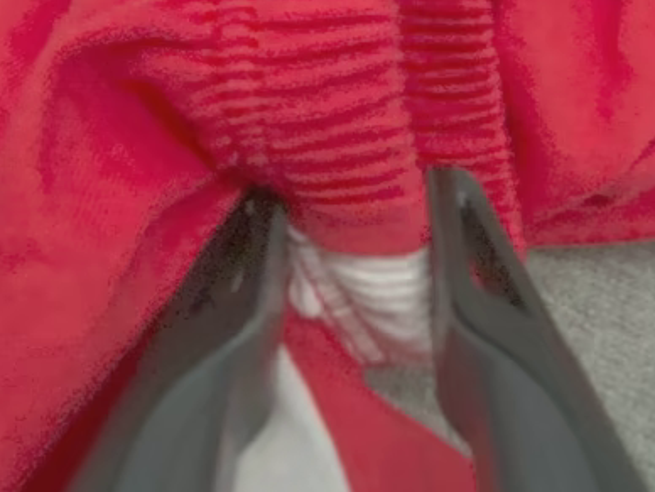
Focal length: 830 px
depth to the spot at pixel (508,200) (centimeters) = 11
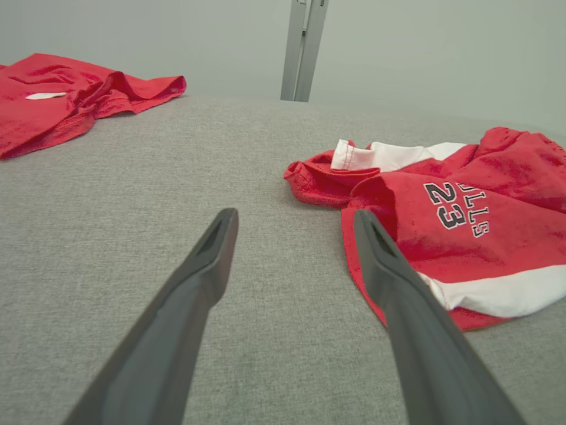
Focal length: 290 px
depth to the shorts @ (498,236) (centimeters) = 23
